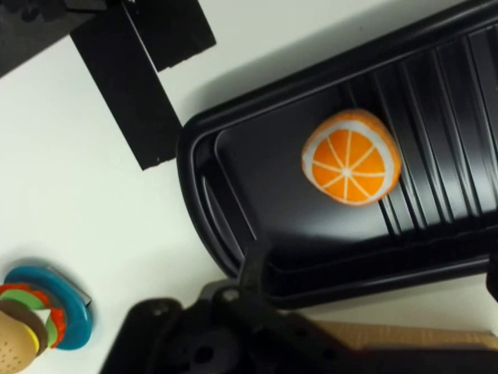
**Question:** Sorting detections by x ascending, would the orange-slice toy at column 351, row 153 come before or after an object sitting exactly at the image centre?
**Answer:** after

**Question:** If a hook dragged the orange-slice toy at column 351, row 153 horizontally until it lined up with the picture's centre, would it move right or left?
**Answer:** left

